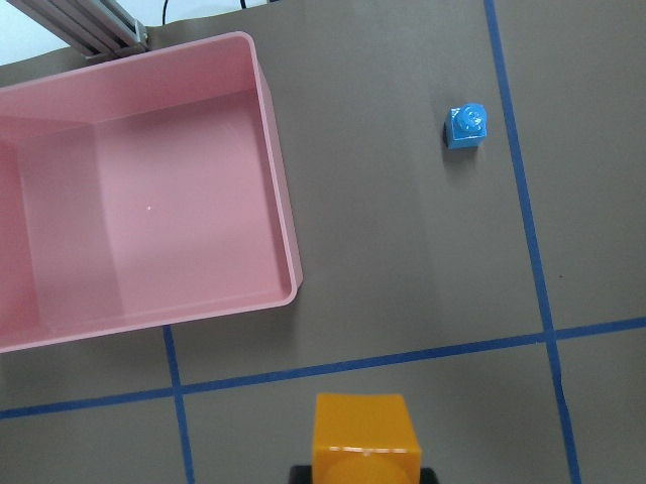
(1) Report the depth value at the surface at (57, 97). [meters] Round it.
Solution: 0.46 m
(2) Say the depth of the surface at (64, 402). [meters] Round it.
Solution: 0.52 m
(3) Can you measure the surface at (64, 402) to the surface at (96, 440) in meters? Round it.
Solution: 0.06 m
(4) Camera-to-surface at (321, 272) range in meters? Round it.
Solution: 0.49 m
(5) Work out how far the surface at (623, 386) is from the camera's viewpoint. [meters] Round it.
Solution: 0.46 m
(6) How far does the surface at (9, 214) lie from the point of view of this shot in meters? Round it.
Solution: 0.51 m
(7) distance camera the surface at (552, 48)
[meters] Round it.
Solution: 0.48 m
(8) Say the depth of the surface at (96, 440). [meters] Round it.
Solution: 0.51 m
